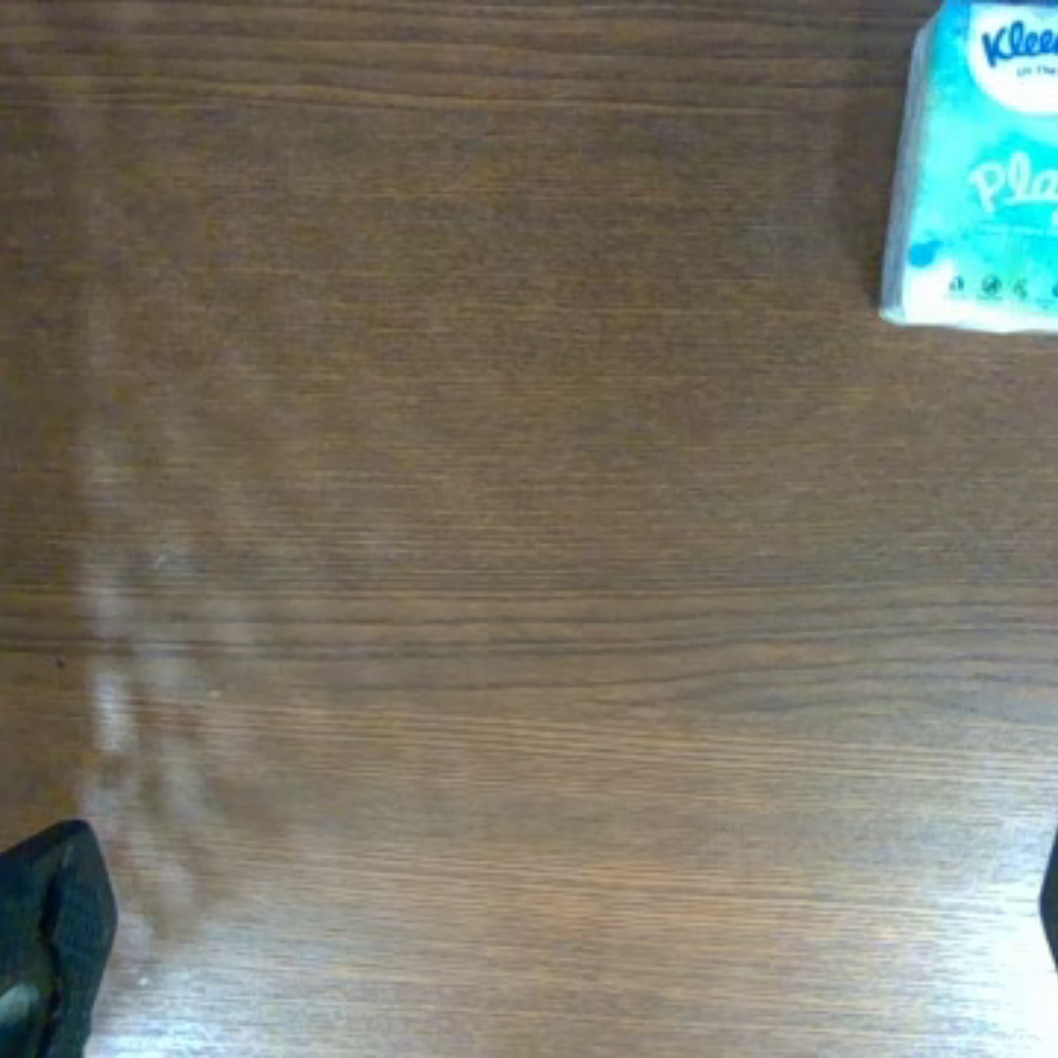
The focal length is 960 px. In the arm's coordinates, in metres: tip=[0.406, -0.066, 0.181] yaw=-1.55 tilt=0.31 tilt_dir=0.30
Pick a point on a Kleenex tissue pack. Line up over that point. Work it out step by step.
Kleenex tissue pack: at (1030, 72)
Where the gripper would land: (638, 542)
Offset right in the picture ≈ 0.092 m
Offset up in the picture ≈ 0.122 m
Picture right, in the arm's axes = (cos(yaw), sin(yaw)) = (cos(-1.55), sin(-1.55)) = (0.021, -1.000)
Picture up, in the arm's axes = (-sin(yaw), cos(yaw)) = (1.000, 0.021)
Move = offset right × picture right + offset up × picture up = 0.092 × (0.021, -1.000) + 0.122 × (1.000, 0.021) = (0.124, -0.089) m
Target = tip + move = (0.406, -0.066) + (0.124, -0.089) = (0.530, -0.155) m
Distance to move = √(0.124² + (-0.089)²) = 0.153 m
Lined up before the move (within 0.02 m)? 0.153 ≥ 0.02, so no
